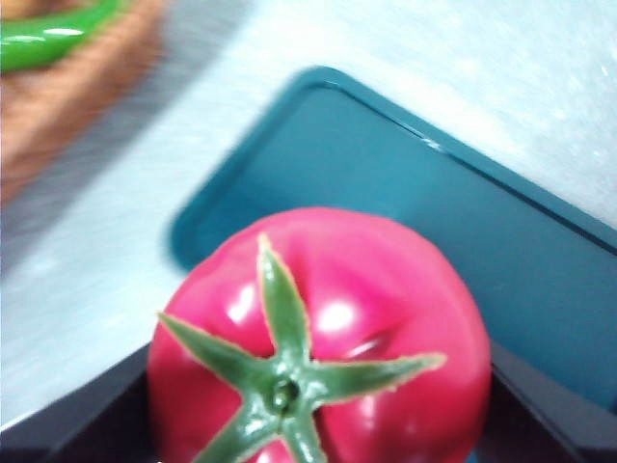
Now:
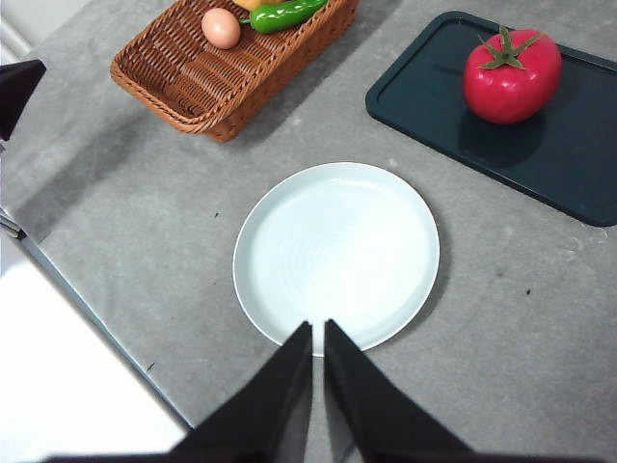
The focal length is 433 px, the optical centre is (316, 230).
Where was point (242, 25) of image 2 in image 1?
out of view
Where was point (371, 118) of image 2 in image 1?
[175, 273]
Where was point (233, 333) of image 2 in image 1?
out of view
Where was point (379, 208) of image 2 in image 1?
out of view
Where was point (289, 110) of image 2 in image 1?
[33, 238]
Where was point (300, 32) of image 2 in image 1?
[12, 119]
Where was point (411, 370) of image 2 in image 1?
out of view
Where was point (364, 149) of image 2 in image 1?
hidden
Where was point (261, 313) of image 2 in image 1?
out of view
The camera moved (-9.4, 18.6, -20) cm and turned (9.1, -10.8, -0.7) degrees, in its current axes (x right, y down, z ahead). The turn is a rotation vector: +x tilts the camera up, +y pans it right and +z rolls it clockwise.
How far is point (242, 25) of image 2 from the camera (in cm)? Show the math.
Same point in image 1: out of view, so can't triangulate
Depth ≈ 56.7 cm
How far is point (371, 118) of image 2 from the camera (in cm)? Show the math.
Same point in image 1: (175, 273)
Lens distortion: small
With the camera's turn undone = (175, 273) rotated by (-9.1, 10.8, 0.7) degrees = (258, 340)
Parallax in y = 340 - 118 = 222 px
Pixels from centre = 340 - 230 = 110 px
Depth = (focal length * move down - pixels from centre * move ahead) / parallax = (433 * 18.6 - 110 * (-20)) / 222 = (8053.8 - (-2200)) / 222 = 10253.8 / 222 = 46.2 cm
